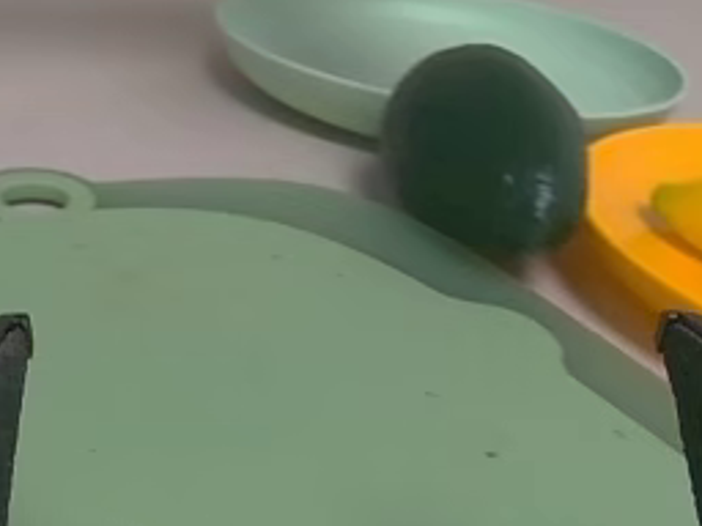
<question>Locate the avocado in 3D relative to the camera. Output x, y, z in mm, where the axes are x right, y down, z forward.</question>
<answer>(62, -40, 296)</answer>
